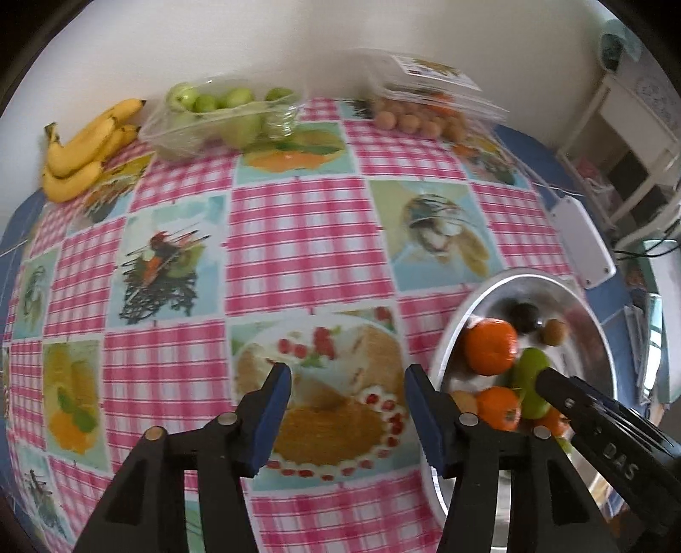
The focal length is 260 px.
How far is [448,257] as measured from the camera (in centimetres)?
20.7

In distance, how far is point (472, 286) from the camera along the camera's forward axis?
19.8cm

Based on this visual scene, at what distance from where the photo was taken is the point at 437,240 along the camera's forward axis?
0.693 ft

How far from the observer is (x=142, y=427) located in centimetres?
12.9

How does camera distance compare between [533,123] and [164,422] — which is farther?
[533,123]

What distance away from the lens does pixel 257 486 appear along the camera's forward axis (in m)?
0.128

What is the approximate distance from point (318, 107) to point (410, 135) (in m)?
0.130

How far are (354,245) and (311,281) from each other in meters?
0.045

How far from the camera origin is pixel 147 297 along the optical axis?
0.543ft

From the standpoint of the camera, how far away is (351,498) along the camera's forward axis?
0.132 metres

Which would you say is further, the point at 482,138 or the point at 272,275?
the point at 482,138

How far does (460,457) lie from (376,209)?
19.8 cm

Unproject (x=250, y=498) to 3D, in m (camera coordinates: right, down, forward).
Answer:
(-0.061, 0.129, 0.124)

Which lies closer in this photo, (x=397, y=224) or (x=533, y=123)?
(x=397, y=224)

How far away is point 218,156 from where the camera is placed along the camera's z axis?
226 millimetres

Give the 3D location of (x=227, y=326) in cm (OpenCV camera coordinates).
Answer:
(-8.0, 1.9, 16.6)

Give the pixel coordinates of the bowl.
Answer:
(596,323)

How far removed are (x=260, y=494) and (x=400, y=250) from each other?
20.5 cm
